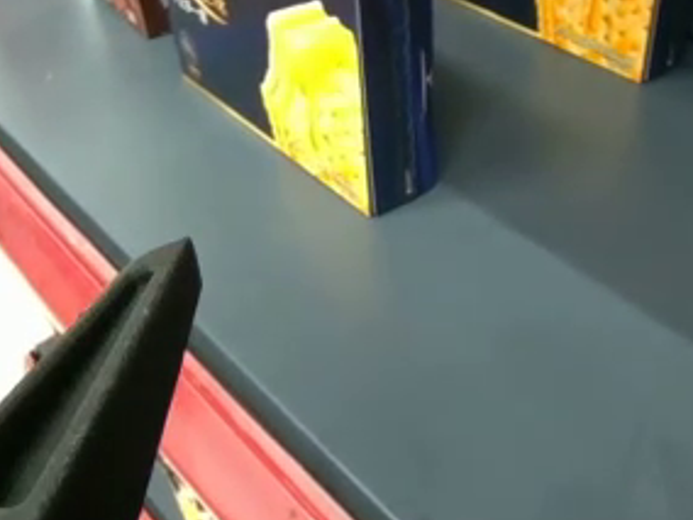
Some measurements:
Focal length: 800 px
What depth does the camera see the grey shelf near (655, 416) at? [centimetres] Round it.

24 cm

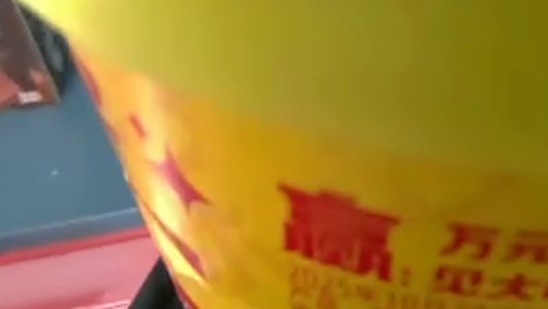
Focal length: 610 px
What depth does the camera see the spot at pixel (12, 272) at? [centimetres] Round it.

30 cm

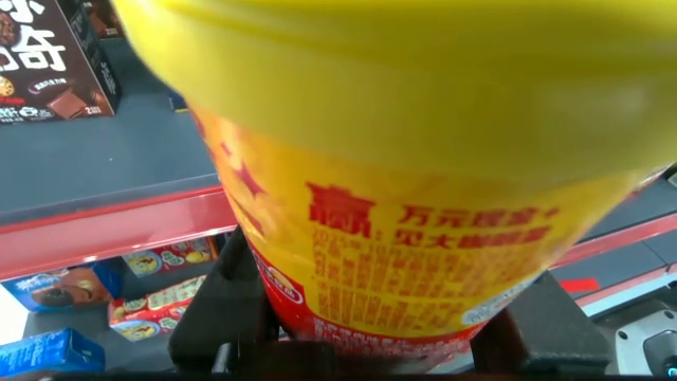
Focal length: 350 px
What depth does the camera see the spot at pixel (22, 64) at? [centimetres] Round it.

27 cm

